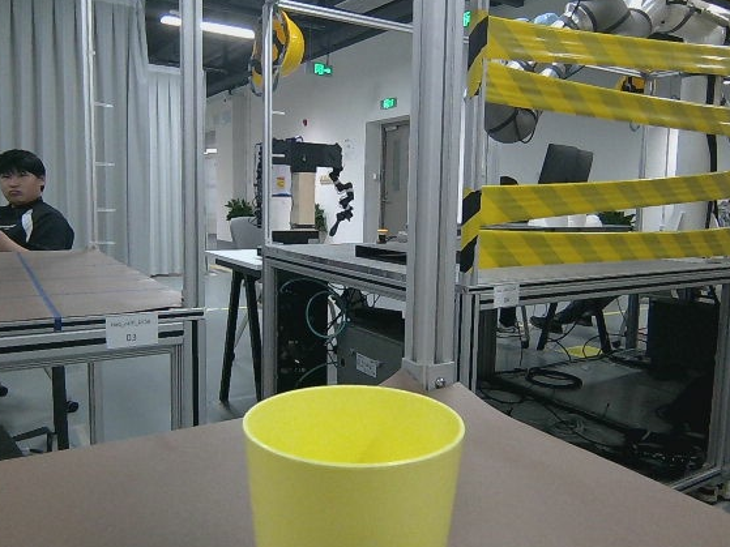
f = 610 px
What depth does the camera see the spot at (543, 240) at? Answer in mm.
Close to 1506mm.

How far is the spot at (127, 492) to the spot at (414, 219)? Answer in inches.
approx 11.4in

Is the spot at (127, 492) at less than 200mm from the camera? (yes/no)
no

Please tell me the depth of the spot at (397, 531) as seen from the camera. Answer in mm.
Roughly 192mm.

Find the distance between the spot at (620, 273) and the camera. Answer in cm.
Roughly 161.6cm from the viewpoint.

